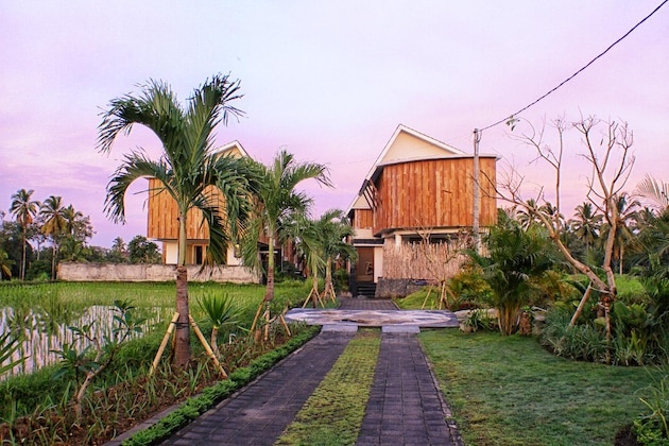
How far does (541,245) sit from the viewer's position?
10.4 metres

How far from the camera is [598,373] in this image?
672 centimetres

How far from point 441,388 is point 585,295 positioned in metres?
3.35

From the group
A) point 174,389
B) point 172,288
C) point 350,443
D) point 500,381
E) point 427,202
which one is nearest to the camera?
point 350,443

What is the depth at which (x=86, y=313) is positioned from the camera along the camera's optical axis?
368 inches

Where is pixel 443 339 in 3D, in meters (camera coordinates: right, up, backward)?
(2.11, -2.25, -10.62)

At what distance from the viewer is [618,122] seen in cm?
784

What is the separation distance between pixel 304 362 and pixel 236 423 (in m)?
3.29

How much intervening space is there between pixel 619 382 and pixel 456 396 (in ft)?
6.33

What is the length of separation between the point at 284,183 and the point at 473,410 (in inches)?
241

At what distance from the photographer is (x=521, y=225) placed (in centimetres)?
1121

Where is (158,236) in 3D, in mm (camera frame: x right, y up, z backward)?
(-8805, -665, -27469)

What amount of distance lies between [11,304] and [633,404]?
820cm

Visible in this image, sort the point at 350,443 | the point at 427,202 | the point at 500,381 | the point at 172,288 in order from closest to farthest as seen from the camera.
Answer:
the point at 350,443, the point at 500,381, the point at 172,288, the point at 427,202

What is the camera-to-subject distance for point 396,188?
26469 millimetres

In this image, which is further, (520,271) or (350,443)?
(520,271)

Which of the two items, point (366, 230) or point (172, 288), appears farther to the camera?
point (366, 230)

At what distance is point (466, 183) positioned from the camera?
2483 cm

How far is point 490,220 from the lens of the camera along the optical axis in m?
22.9

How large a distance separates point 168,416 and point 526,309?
8.30 m

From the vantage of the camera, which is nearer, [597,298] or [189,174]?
[189,174]

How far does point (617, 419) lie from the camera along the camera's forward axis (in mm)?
4730

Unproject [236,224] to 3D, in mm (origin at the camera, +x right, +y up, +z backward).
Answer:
(-1218, -20, -6797)
